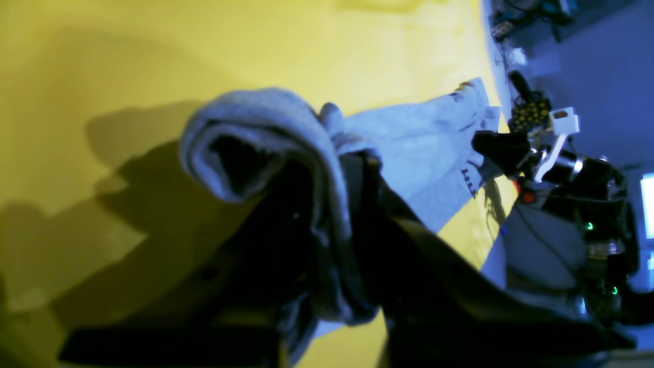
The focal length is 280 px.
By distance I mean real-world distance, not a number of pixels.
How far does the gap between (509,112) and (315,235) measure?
1.005m

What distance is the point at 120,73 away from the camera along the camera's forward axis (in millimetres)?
128

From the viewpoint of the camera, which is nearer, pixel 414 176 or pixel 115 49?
pixel 115 49

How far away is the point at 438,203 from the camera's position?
359 millimetres

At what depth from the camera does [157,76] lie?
0.140 metres

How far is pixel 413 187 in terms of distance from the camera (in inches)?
12.09

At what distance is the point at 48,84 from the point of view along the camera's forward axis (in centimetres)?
11.1

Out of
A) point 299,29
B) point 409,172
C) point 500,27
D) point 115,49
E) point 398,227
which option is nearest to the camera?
point 398,227

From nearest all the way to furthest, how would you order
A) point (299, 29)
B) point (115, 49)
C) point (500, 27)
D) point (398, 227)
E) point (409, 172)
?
point (398, 227), point (115, 49), point (299, 29), point (409, 172), point (500, 27)

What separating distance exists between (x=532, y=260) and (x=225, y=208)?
1776 mm

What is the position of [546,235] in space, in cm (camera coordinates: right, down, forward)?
(110.0, 25.0, 141.5)

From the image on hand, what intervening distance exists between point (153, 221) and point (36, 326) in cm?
5.4

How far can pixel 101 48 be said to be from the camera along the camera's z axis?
124 millimetres

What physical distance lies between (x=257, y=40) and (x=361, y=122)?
0.116 meters

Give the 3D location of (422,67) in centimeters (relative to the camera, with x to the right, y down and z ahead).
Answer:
(12.7, -16.8, 39.0)

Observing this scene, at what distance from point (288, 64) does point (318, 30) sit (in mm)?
52

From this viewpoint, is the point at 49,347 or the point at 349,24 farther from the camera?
the point at 349,24

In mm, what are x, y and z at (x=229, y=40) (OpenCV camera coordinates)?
(-63, -91, 170)

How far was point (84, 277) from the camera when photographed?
0.113m

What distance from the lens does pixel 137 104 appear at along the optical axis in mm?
132

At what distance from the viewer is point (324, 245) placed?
96mm

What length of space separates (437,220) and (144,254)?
0.311m

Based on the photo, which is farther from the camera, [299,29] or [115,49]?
[299,29]
